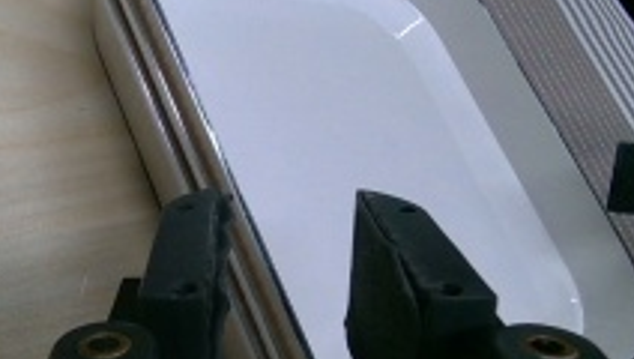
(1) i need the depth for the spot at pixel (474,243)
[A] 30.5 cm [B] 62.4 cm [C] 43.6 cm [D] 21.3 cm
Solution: D
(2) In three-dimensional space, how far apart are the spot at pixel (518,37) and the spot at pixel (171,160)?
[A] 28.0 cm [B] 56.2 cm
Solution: A
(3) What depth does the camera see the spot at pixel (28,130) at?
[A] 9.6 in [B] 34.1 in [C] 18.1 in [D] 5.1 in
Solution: D
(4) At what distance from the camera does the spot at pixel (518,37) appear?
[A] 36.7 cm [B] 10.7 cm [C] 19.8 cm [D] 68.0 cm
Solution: A
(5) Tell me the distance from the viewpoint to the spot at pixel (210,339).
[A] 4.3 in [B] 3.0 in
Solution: B
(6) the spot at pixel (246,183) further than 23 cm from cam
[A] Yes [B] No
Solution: B
